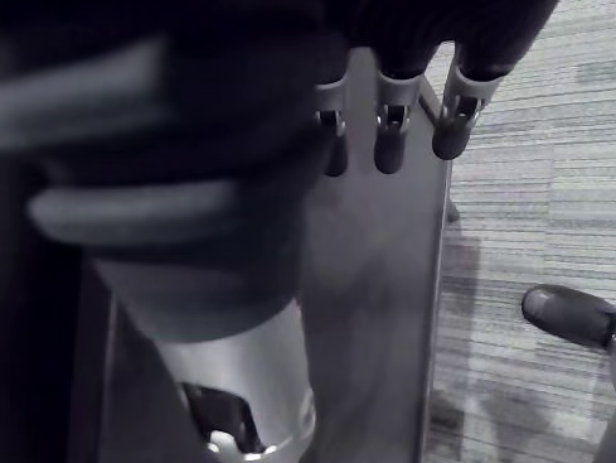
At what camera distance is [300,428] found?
78 millimetres

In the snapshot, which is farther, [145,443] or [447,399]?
[447,399]

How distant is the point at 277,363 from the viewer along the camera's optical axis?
0.069 m

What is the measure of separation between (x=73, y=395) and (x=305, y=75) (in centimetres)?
7.7

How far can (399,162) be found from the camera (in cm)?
18.8

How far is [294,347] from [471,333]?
23.44 inches

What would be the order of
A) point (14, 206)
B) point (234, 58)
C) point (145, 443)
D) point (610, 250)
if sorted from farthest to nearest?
point (610, 250), point (145, 443), point (14, 206), point (234, 58)

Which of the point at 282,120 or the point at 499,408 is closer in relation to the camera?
the point at 282,120

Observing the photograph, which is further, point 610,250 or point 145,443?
point 610,250

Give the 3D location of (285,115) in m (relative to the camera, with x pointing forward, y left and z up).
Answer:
(0.054, 0.003, 0.016)

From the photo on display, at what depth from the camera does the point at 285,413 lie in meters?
0.073

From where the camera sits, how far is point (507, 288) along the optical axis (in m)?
0.572

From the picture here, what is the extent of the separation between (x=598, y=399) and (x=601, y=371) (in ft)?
0.127

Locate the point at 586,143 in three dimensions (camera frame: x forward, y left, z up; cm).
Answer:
(55.2, -41.3, 13.1)

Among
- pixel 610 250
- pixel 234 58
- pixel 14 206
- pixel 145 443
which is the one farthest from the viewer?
pixel 610 250

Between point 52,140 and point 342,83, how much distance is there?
0.103 m

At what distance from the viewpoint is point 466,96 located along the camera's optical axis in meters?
0.131

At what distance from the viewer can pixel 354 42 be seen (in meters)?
0.075

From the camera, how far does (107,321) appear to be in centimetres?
8.5

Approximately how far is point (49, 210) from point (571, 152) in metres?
0.675

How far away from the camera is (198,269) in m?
0.056

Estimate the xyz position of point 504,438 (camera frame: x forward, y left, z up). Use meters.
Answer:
(0.536, -0.298, -0.314)

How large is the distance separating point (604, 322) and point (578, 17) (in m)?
0.466
